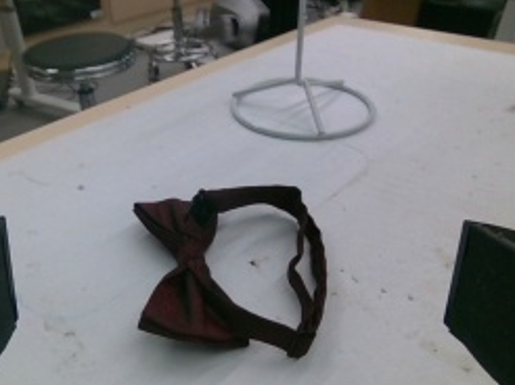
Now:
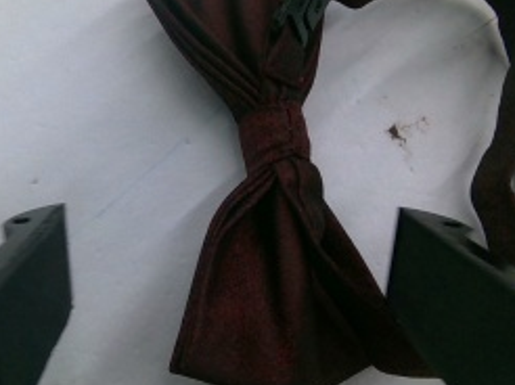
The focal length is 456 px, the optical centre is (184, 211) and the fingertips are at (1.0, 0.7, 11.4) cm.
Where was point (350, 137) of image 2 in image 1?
[232, 265]
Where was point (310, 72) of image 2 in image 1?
[208, 236]
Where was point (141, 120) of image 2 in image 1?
[134, 265]
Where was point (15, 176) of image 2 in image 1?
[74, 287]
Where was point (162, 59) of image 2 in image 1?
[145, 244]
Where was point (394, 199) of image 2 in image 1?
[253, 286]
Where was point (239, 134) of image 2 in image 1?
[175, 259]
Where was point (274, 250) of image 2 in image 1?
[185, 288]
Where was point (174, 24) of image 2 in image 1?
[149, 222]
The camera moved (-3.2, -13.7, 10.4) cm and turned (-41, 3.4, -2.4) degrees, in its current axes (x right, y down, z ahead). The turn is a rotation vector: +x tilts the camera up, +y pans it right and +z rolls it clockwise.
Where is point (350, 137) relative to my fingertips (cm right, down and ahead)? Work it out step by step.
Same point in image 1: (232, 265)
Lens distortion: small
Without the rotation = (232, 265) rotated by (41, -3.4, 2.4) degrees = (216, -97)
Parallax in y = -97 - 137 = -234 px
Pixels from centre = -97 - 211 = -308 px
Depth = (focal length · move down - pixels from centre · move ahead) / parallax = (456 · (-13.7) - (-308) · 10.4) / (-234) = (-6247.2 - (-3203.2)) / (-234) = -3044 / (-234) = 13.0 cm
Right of the camera = (x - centre x) · depth / focal length = (350 - 184) · 13.0 / 456 = 4.7 cm
Down from the camera = (y - centre y) · depth / focal length = (137 - 211) · 13.0 / 456 = -2.1 cm
Offset = (right, down, depth) - fingertips = (4.7, -2.1, 13.0) - (1.0, 0.7, 11.4) = (3.7, -2.8, 1.6) cm
Between the fingers? no
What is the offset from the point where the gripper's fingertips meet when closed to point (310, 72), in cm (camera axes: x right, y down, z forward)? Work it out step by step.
Same point in image 1: (208, 236)
Lens distortion: small
Without the rotation = (208, 236) rotated by (41, -3.4, 2.4) degrees = (189, -142)
Parallax in y = -142 - 72 = -214 px
Pixels from centre = -142 - 211 = -353 px
Depth = (focal length · move down - pixels from centre · move ahead) / parallax = (456 · (-13.7) - (-353) · 10.4) / (-214) = (-6247.2 - (-3671.2)) / (-214) = -2576 / (-214) = 12.0 cm
Right of the camera = (x - centre x) · depth / focal length = (310 - 184) · 12.0 / 456 = 3.3 cm
Down from the camera = (y - centre y) · depth / focal length = (72 - 211) · 12.0 / 456 = -3.7 cm
Offset = (right, down, depth) - fingertips = (3.3, -3.7, 12.0) - (1.0, 0.7, 11.4) = (2.3, -4.4, 0.6) cm
Between the fingers? no
